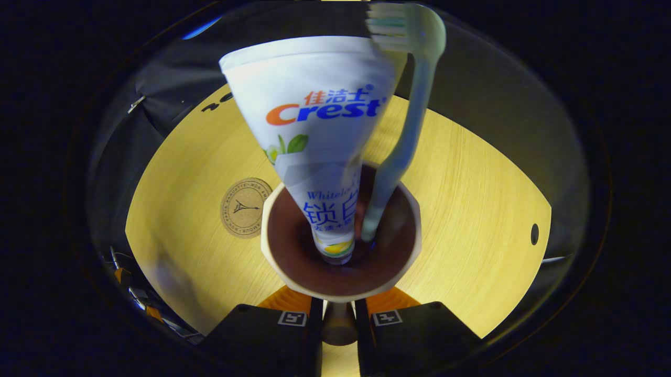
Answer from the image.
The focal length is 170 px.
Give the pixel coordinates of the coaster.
<245, 207>
